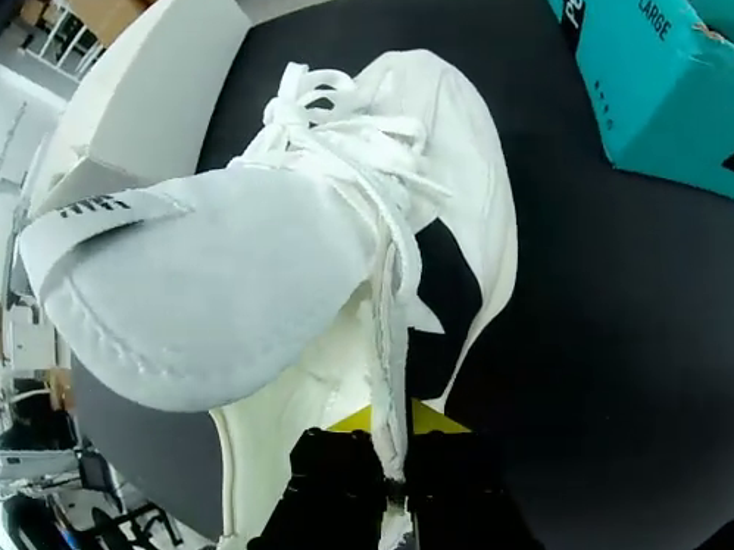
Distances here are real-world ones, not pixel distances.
Going straight from the spot at (461, 393) to the spot at (525, 278) covers 8.9 centimeters.
As the crow flies, the spot at (500, 434) to the spot at (425, 259) is 13.3 centimeters.
The distance from the camera to the spot at (461, 393) comes out to 19.0 centimeters.
Between the spot at (200, 502) and the spot at (455, 281), the distance is 35.8 centimeters.
The camera sees the spot at (571, 455) at a depth of 15.7 centimeters.
The distance from the camera to the spot at (425, 259) comes out to 21.1 centimeters.
